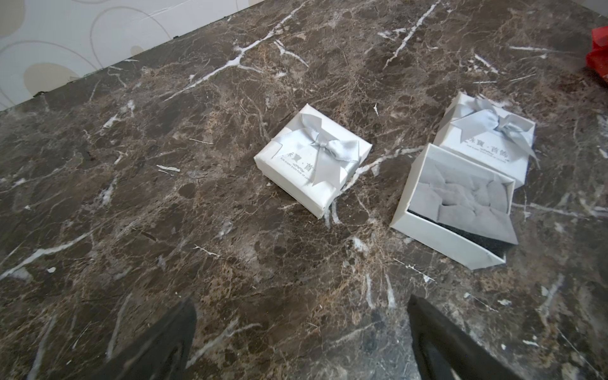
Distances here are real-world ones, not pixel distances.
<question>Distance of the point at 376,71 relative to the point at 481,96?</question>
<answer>approx. 12.8 centimeters</answer>
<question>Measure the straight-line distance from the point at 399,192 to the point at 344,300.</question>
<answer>approx. 10.7 centimeters</answer>
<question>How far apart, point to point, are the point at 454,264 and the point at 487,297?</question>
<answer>approx. 3.0 centimeters</answer>
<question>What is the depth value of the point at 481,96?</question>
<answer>approx. 26.0 centimeters</answer>
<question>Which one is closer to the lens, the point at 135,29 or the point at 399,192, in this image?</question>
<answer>the point at 399,192</answer>
